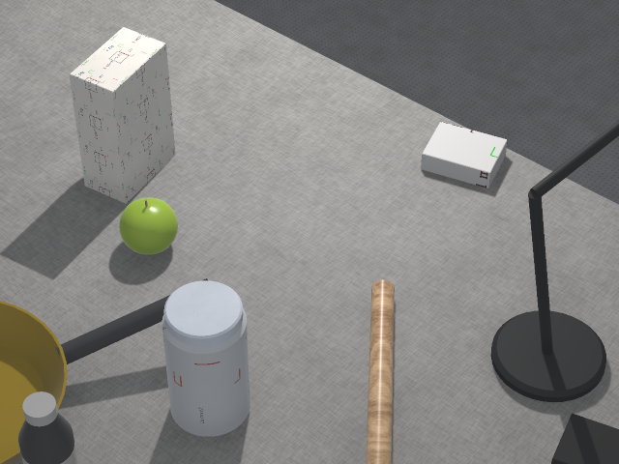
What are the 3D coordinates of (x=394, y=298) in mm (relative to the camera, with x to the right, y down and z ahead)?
(92, 72, 1649)

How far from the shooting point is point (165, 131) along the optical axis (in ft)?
5.884

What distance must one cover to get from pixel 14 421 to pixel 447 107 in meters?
1.978

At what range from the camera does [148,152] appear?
177.5 cm

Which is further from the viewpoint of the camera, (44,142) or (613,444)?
(44,142)

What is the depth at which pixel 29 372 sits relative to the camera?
1.586 meters

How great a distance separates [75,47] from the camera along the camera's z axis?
1.986 metres

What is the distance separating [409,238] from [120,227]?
0.330 metres

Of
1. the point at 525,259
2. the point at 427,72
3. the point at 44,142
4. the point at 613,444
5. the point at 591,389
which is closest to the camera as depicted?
the point at 613,444

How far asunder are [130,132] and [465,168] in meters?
0.396

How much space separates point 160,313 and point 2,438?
20.3 cm

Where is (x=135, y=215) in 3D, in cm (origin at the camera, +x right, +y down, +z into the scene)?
(-19.3, -1.9, 167.8)

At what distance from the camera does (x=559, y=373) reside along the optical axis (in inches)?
61.72

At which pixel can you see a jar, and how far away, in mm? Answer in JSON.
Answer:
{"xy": [206, 358], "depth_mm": 1439}

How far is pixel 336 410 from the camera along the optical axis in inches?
61.26

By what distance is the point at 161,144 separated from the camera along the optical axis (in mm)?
1794

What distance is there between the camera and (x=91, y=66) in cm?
168.6
